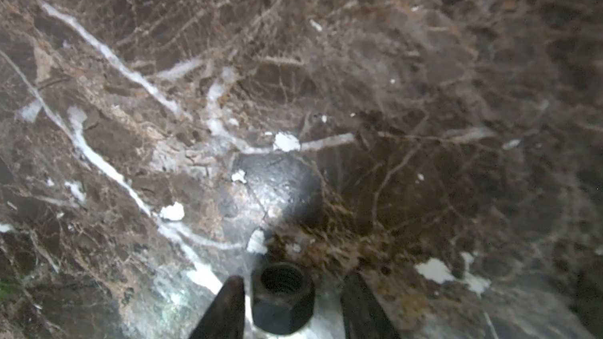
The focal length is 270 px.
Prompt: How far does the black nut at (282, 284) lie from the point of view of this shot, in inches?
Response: About 3.6 in

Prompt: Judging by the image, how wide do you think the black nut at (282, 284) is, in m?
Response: About 0.020 m

